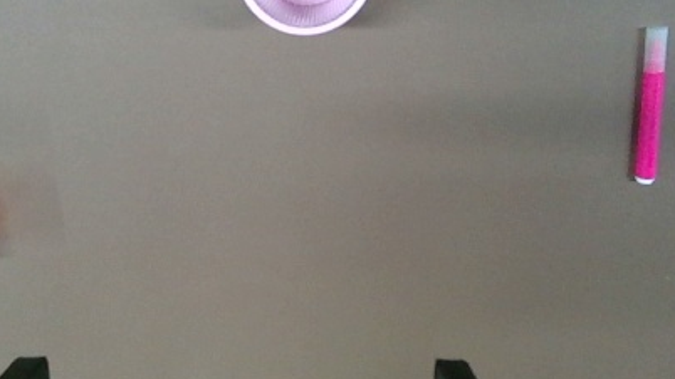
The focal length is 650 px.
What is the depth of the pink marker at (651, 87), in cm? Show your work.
Physical size: about 12.9 cm
Endpoints: (644, 183), (657, 28)
Size in pixels = sqrt((657 - 644)^2 + (183 - 28)^2) = 156 px
Depth = focal length * physical size / size in pixels = 650 * 12.9 / 156 = 53.8 cm
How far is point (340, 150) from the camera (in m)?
0.55
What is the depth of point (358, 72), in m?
0.53
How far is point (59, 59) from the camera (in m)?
0.54
